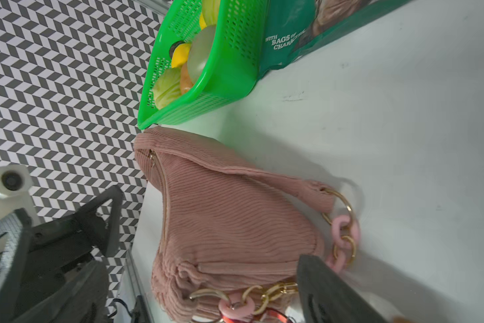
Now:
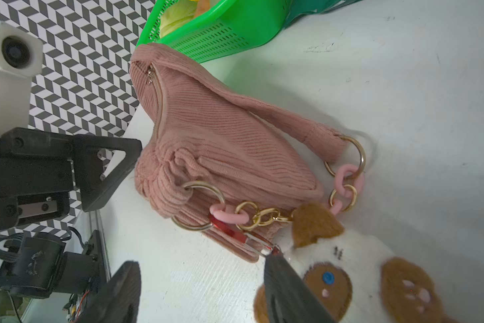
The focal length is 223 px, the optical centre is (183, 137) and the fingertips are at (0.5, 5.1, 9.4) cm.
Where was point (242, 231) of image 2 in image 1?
[251, 320]
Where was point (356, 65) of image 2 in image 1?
[326, 113]
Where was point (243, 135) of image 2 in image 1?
[239, 210]
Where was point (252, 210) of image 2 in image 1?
[258, 294]
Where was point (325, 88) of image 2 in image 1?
[306, 137]
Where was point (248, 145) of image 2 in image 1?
[245, 221]
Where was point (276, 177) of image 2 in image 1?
[272, 256]
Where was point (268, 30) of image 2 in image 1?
[246, 84]
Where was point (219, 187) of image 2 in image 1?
[221, 287]
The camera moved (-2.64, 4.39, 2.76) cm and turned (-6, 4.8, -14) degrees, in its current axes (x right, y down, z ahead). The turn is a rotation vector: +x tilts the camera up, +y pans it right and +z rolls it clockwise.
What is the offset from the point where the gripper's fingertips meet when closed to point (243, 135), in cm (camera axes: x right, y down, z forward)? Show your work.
In image 1: (239, 210)
Lens distortion: small, but non-square pixels can throw off triangulation
Estimated depth ≈ 16.9 cm
Right of the camera = (x - centre x) * depth / focal length = (243 - 183) * 16.9 / 223 = 4.5 cm
Down from the camera = (y - centre y) * depth / focal length = (135 - 137) * 16.9 / 223 = -0.2 cm
From the fingertips = (right, down, depth) - fingertips = (4.5, -0.2, 16.9) - (0.5, 5.1, 9.4) = (4.0, -5.3, 7.5) cm
Between the fingers? no
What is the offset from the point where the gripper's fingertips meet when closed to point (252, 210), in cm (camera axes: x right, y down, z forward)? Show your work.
In image 1: (258, 294)
Lens distortion: small, but non-square pixels can throw off triangulation
Estimated depth ≈ 14.3 cm
Right of the camera ≈ 4.4 cm
Down from the camera ≈ 4.3 cm
From the fingertips = (right, down, depth) - fingertips = (4.4, 4.3, 14.3) - (0.5, 5.1, 9.4) = (3.9, -0.8, 4.9) cm
Between the fingers? no
